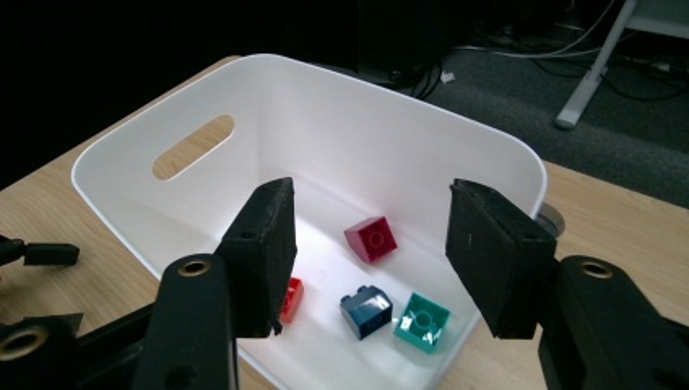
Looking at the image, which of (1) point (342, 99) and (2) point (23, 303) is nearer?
(1) point (342, 99)

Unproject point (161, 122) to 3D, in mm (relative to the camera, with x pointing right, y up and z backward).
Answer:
(-140, 57, -272)

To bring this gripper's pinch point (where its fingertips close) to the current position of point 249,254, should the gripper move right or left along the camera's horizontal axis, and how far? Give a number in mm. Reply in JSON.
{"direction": "left", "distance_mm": 29}

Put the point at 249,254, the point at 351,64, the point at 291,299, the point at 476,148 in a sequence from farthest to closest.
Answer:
the point at 351,64, the point at 291,299, the point at 476,148, the point at 249,254

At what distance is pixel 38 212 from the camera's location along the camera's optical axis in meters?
0.411

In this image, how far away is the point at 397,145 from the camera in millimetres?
274

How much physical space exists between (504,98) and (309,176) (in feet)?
4.703

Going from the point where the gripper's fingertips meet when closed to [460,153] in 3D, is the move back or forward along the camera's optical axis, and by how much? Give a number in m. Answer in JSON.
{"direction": "forward", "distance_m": 0.125}

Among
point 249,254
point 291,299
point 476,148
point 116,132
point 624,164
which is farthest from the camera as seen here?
point 624,164

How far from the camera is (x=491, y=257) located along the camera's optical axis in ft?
0.268

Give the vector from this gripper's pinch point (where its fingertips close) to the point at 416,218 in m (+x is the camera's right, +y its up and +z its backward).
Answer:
(0.057, -0.012, -0.201)

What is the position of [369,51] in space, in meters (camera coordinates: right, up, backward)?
(0.122, 0.660, -1.604)

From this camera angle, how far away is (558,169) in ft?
1.258

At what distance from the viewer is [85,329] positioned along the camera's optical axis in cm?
31.0

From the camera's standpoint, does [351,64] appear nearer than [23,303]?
No

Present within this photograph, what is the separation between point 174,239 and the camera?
12.48 inches

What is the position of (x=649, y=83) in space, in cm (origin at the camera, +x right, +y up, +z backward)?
(132.9, 48.8, -151.9)

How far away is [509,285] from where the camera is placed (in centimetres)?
7.5

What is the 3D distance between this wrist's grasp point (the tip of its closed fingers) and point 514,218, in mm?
44

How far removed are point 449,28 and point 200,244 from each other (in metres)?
1.712

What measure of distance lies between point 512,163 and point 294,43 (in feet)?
3.846

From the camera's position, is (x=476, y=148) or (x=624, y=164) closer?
(x=476, y=148)

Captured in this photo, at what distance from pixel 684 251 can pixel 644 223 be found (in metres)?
0.035

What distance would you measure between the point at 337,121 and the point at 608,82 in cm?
177.2

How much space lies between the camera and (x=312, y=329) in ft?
0.947

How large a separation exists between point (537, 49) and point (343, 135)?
1.882 metres

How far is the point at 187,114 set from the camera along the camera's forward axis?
0.939ft
